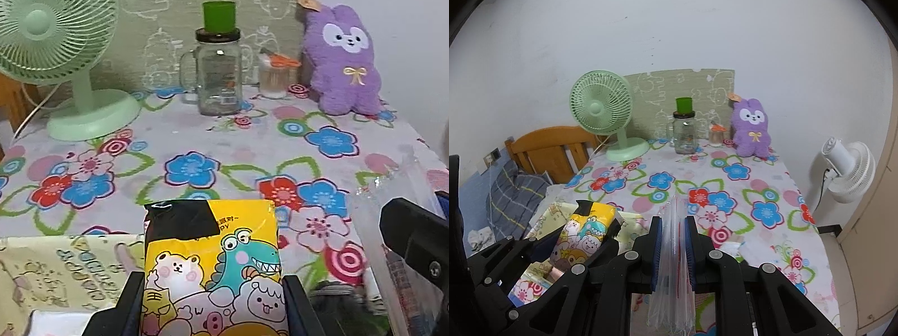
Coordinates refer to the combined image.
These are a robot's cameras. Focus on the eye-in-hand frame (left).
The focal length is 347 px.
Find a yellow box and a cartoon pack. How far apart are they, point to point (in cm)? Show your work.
Yellow box: at (27, 283), depth ≈ 24.9 cm
Cartoon pack: at (216, 306), depth ≈ 9.9 cm
Gap across the image ≈ 15.7 cm
Depth gap = 24.9 - 9.9 = 15.0 cm
Straight-line distance = sqrt(gap across the image^2 + depth gap^2) = sqrt(15.7^2 + 15.0^2) = 21.7 cm
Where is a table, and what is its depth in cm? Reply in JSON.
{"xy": [208, 159], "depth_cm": 47.2}
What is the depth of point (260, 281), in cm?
10.4
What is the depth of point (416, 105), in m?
0.73
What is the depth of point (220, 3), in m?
0.48
